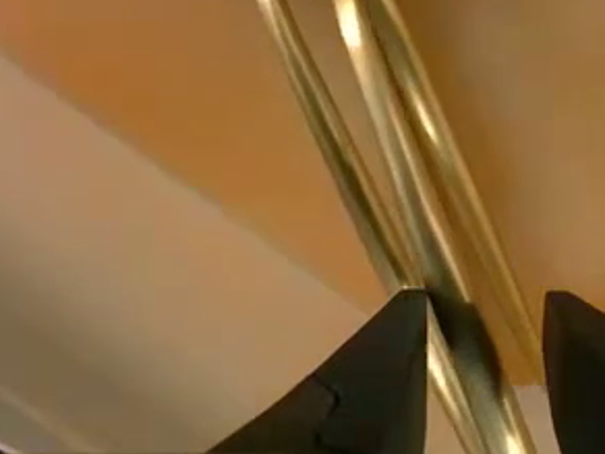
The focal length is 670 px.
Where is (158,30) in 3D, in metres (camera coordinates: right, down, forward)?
(-0.028, -0.039, 0.139)

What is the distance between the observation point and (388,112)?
0.123m

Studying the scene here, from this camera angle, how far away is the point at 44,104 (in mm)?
152

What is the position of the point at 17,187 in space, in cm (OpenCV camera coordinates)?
(-6.3, -0.9, 16.6)

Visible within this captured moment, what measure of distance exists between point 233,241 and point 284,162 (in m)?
0.024

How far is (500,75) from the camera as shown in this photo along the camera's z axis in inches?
5.00

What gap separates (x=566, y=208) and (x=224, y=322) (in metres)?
0.088

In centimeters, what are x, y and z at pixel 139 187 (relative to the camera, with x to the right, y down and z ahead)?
(-3.5, -0.9, 15.8)

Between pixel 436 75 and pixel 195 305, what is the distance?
8.3cm

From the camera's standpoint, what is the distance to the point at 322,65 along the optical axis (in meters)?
0.131

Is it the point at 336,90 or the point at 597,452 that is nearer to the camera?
the point at 597,452

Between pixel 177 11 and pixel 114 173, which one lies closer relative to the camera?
pixel 177 11

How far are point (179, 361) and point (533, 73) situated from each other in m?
0.116

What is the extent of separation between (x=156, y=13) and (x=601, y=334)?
0.338 ft

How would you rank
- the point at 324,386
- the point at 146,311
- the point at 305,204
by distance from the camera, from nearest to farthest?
the point at 324,386 → the point at 305,204 → the point at 146,311

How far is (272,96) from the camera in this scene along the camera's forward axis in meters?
0.141

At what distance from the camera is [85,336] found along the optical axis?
18.8 cm

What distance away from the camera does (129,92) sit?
0.147 metres

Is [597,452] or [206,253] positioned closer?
[597,452]

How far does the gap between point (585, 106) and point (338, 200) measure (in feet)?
0.184

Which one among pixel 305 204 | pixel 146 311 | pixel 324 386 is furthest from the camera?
pixel 146 311

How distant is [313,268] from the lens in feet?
0.524

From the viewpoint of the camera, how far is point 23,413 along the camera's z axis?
214mm
